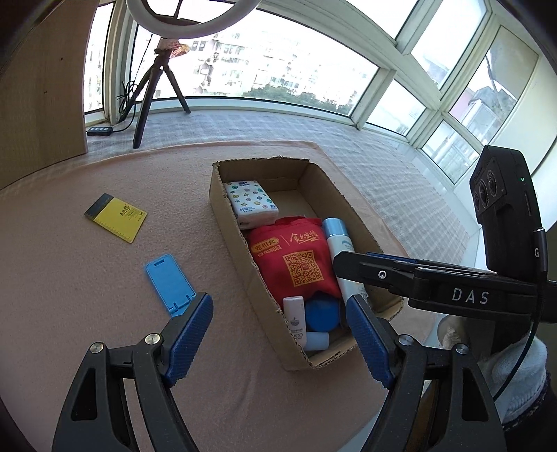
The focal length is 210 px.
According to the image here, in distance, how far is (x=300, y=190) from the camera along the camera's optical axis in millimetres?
363

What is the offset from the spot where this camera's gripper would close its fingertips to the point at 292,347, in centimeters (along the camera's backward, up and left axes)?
(-3.4, -5.9, -1.1)

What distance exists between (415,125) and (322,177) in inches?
51.96

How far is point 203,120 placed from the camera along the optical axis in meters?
0.428

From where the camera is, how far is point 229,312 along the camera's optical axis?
0.708 ft

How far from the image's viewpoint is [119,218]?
0.222m

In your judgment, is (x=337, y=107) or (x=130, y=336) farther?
(x=337, y=107)

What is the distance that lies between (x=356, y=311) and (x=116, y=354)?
11.1cm

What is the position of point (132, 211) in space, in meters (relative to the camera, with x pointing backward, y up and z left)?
(-0.236, 0.034, 0.196)

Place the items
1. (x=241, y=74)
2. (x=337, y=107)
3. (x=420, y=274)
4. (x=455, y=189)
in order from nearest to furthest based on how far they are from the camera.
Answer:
(x=420, y=274)
(x=241, y=74)
(x=337, y=107)
(x=455, y=189)

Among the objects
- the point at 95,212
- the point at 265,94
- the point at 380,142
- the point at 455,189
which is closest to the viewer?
the point at 95,212

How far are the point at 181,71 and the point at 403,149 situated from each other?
3.700 feet

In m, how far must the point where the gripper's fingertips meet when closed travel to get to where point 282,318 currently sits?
0.046

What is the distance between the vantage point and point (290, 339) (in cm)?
16.2

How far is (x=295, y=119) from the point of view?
1.993 feet

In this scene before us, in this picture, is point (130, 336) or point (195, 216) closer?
point (130, 336)

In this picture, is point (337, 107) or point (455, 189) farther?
point (455, 189)

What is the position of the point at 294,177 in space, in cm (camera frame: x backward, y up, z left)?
(-34.6, 9.9, -2.4)

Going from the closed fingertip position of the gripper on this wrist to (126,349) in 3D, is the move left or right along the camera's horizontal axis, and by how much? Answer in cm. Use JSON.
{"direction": "left", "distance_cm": 6.2}

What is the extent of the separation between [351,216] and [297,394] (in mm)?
240

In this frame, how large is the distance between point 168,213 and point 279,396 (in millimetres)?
258

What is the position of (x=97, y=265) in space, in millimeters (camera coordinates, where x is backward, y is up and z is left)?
(-180, -33, 212)

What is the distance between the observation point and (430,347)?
0.205 feet

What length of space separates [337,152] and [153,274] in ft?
1.783

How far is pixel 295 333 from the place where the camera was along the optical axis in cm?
19.1

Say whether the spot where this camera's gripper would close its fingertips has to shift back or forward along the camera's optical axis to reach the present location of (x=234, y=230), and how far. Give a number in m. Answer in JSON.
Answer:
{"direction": "forward", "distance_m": 0.083}

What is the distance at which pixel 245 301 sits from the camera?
22.9 cm
